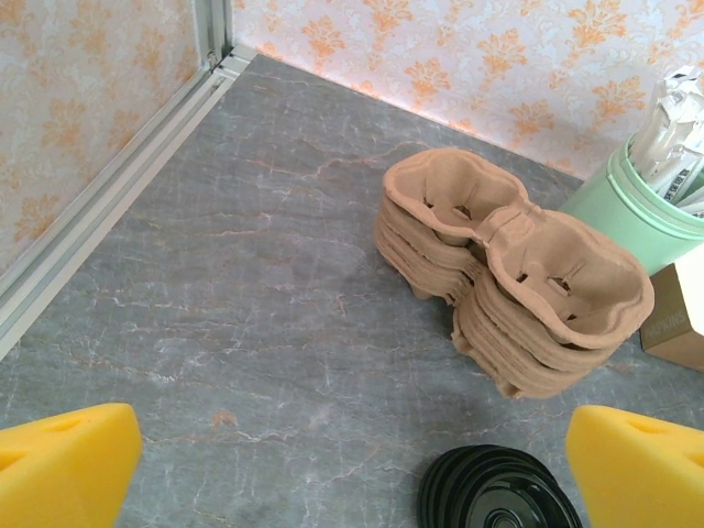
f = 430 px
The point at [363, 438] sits 34.5 cm from the camera.
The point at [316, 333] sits 38.3 cm from the camera.
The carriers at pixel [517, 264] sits 33.0 cm from the camera.
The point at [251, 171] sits 46.4 cm from the camera.
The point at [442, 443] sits 35.4 cm from the camera.
